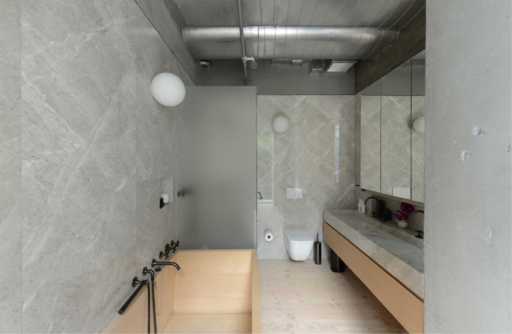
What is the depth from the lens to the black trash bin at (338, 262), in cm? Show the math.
Opposite edges: (332, 250), (333, 272)
Real span parallel to the image plane: about 27.5 cm
Span in pixels = sqrt((333 - 332)^2 + (272 - 250)^2) = 22 px
Focal length: about 220 px
Depth = focal length * real span / span in pixels = 220 * 27.5 / 22 = 275.0 cm
